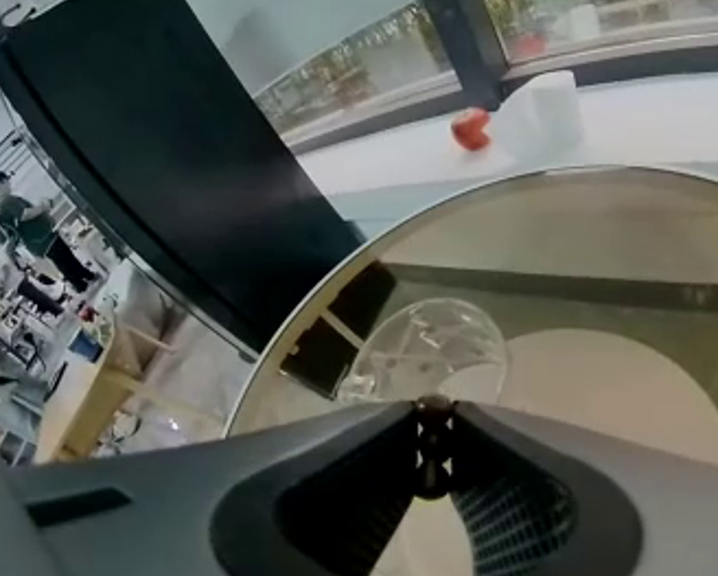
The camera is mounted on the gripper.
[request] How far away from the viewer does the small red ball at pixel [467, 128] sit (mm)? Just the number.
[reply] 538
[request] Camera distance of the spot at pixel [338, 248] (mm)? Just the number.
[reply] 912
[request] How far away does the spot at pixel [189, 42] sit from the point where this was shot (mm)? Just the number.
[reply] 568
